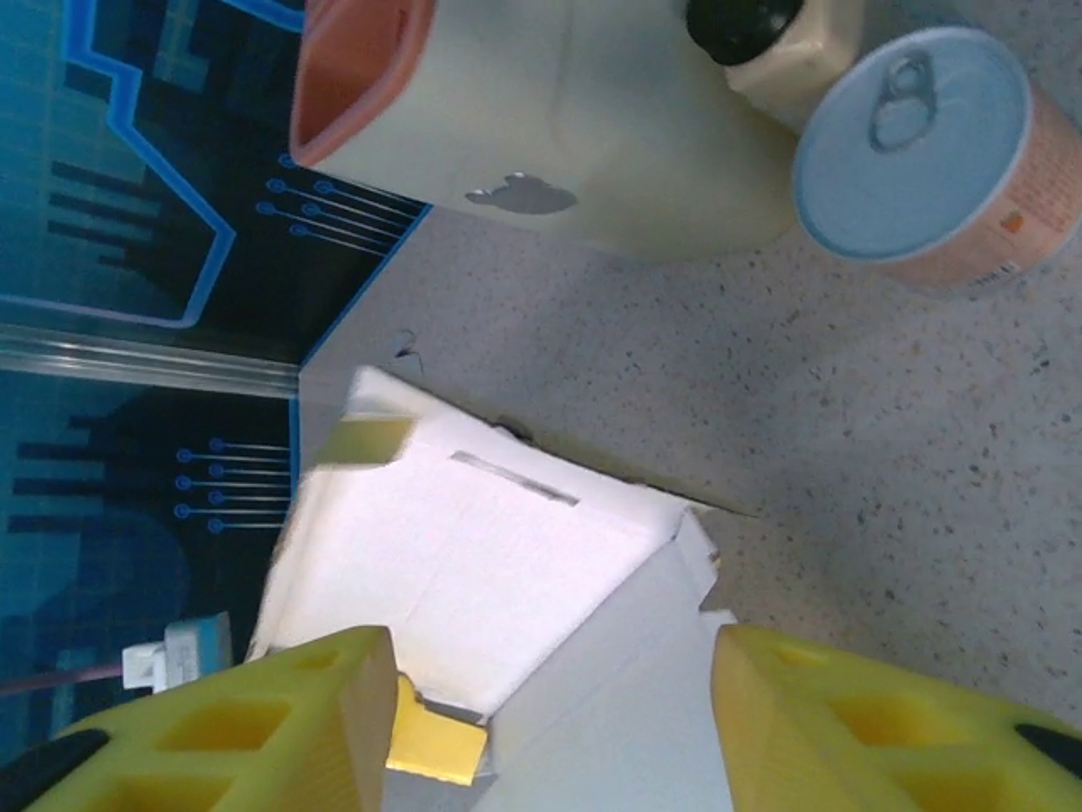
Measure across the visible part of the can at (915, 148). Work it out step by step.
Physical size ≈ 9.2 cm
Edge pixels: (850, 72), (1021, 273)
Size in the image = √((1021 - 850)² + (273 - 72)²) = 264 px
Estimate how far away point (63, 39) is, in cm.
46.4
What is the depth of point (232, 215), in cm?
64.9
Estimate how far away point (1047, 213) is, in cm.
21.1
